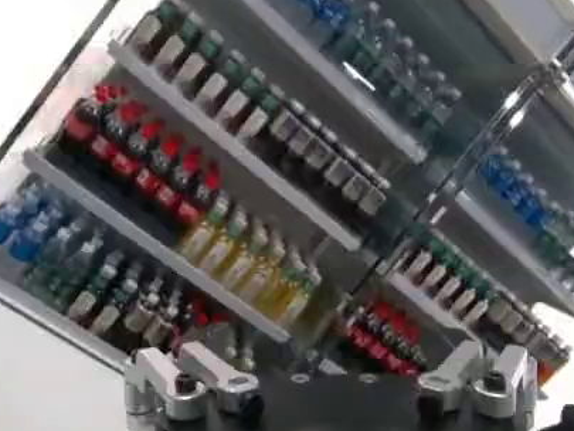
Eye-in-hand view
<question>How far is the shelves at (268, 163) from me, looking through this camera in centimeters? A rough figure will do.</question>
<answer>137 centimetres.</answer>
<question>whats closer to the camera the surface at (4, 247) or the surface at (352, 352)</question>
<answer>The surface at (4, 247).</answer>
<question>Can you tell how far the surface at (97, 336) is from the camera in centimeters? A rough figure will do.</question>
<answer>133 centimetres.</answer>
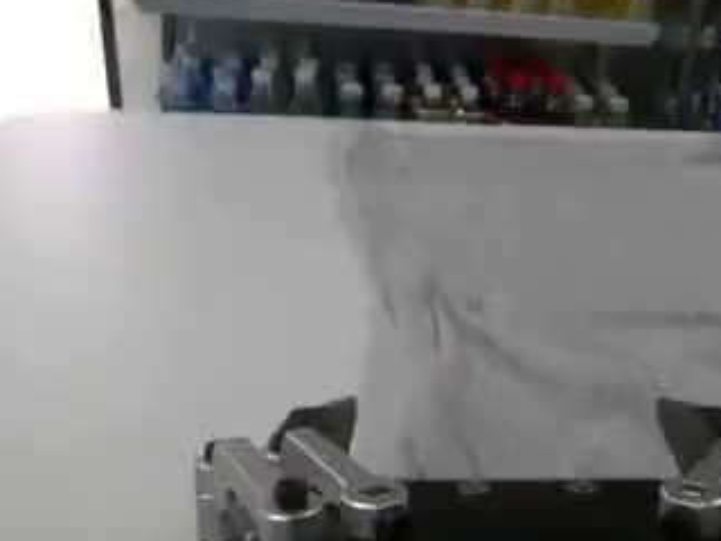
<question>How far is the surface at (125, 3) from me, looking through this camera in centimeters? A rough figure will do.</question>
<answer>118 centimetres.</answer>
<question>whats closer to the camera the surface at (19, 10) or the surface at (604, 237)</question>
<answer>The surface at (604, 237).</answer>
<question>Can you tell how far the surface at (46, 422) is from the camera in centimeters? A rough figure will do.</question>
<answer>28 centimetres.</answer>
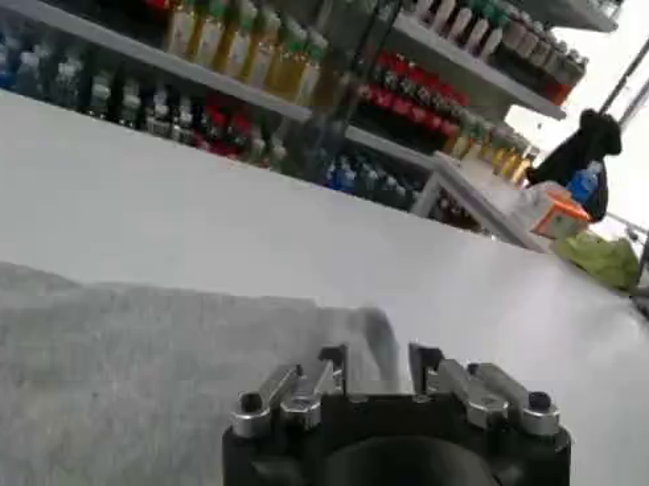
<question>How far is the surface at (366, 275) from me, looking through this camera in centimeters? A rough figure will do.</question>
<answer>47 centimetres.</answer>
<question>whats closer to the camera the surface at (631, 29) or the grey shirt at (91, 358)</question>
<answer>The grey shirt at (91, 358).</answer>
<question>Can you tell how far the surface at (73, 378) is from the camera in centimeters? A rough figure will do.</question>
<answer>24 centimetres.</answer>
